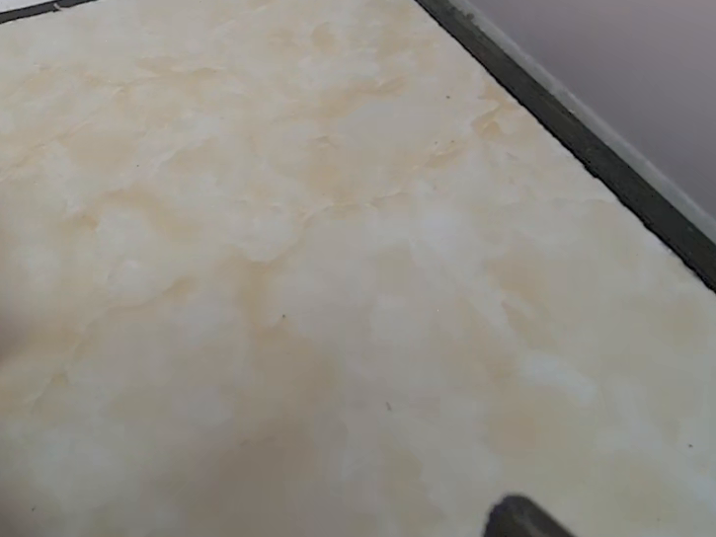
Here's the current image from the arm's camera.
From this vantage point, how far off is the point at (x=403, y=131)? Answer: About 34.6 cm.
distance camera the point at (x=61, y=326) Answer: About 25.5 cm.
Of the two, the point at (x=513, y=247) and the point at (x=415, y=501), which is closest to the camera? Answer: The point at (x=415, y=501).
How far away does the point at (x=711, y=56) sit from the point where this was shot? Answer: About 36.5 cm.
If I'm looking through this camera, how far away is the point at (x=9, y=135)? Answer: About 31.0 cm.
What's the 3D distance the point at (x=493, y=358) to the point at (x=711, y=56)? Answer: About 19.1 cm.
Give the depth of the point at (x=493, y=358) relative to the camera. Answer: About 28.0 cm.
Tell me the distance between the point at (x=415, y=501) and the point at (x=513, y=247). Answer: About 11.5 cm.
